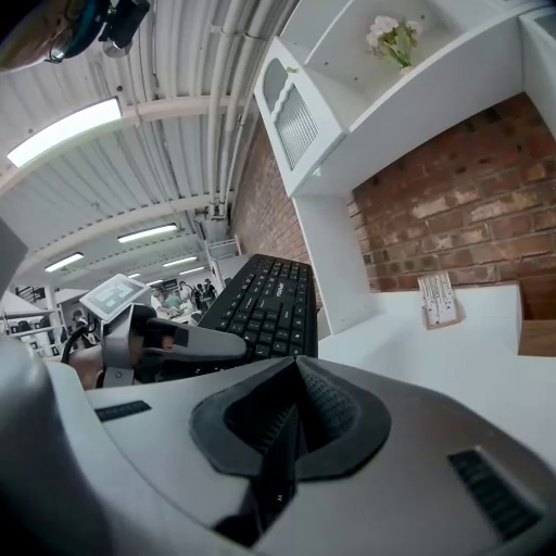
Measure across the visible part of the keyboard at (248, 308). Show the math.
True span ≈ 16.1 cm
Opposite edges: (207, 312), (315, 303)
Span in the image = √((315 − 207)² + (312 − 303)²) = 108 px
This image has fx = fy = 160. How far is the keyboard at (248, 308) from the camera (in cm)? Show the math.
Distance = focal length × true span ÷ span in the image = 160 × 16.1 ÷ 108 = 23.9 cm
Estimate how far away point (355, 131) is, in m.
0.271
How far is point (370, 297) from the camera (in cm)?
63.5
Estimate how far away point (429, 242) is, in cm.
44.9
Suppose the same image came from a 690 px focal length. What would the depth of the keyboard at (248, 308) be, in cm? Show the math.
Distance = focal length × true span ÷ span in the image = 690 × 16.1 ÷ 108 = 102.9 cm
